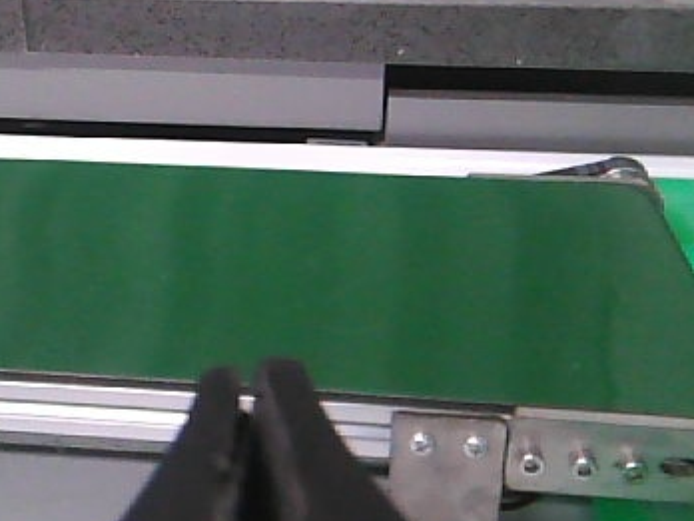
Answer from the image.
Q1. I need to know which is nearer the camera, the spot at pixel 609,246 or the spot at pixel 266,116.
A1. spot at pixel 609,246

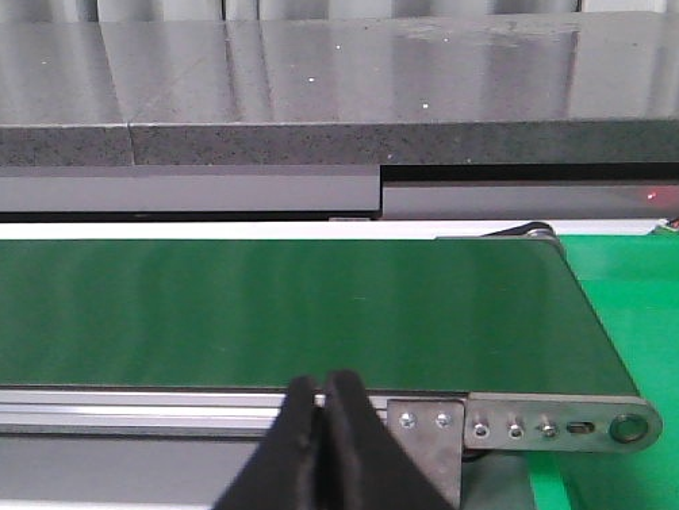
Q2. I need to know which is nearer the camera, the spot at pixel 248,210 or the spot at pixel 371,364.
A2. spot at pixel 371,364

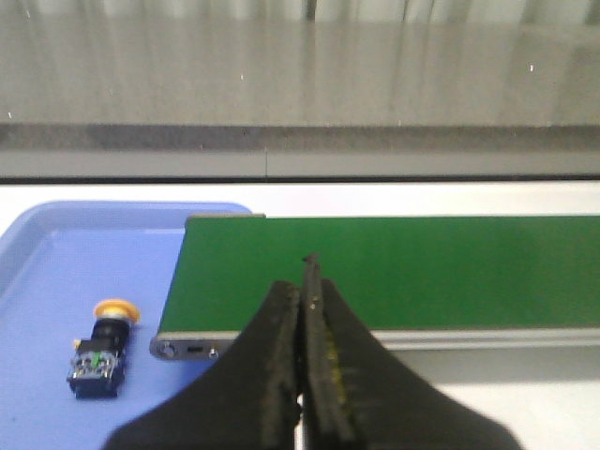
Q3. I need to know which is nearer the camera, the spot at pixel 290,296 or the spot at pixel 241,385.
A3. spot at pixel 241,385

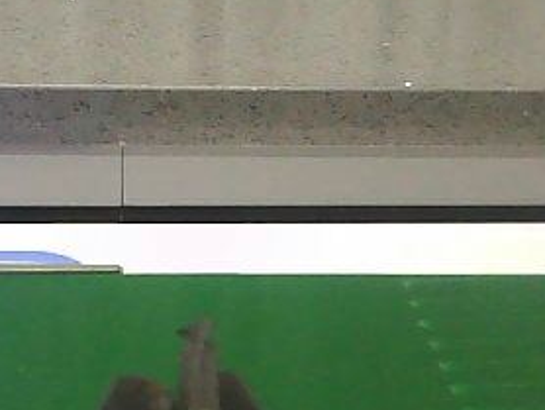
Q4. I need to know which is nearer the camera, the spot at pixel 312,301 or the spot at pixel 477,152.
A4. spot at pixel 312,301

